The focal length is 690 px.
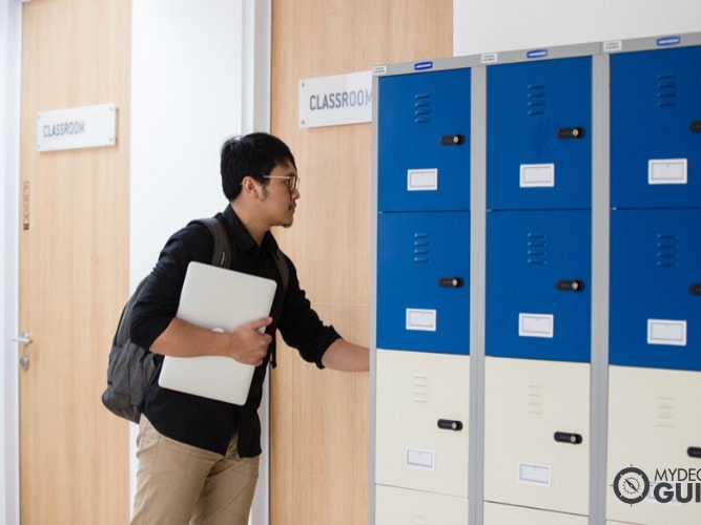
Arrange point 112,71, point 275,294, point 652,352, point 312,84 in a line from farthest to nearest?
point 112,71 > point 312,84 > point 275,294 > point 652,352

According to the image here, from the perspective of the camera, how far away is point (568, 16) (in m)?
2.49

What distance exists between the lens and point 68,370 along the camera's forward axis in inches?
148

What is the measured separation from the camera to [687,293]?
1898mm

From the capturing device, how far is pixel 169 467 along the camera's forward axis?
2244mm

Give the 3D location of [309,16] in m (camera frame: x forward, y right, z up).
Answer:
(3.02, -0.18, 1.07)

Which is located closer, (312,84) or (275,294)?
(275,294)

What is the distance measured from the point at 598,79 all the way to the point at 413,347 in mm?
979

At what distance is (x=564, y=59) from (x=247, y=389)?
4.69 ft

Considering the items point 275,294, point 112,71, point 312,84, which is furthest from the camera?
point 112,71

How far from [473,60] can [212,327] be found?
46.7 inches

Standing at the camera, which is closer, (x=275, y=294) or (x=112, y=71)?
(x=275, y=294)

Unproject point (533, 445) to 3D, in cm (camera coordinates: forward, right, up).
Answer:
(207, 54, -55)

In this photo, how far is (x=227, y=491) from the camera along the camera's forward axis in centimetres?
245

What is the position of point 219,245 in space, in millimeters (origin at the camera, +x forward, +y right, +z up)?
(2302, -435, 57)

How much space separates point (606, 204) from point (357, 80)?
1.28 metres

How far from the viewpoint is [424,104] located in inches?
87.4

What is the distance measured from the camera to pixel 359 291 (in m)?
2.88

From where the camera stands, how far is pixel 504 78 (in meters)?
2.11

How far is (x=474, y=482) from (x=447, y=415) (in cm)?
22

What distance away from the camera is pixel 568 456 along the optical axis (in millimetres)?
2024

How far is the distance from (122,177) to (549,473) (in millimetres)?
2545

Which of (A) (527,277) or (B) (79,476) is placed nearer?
(A) (527,277)
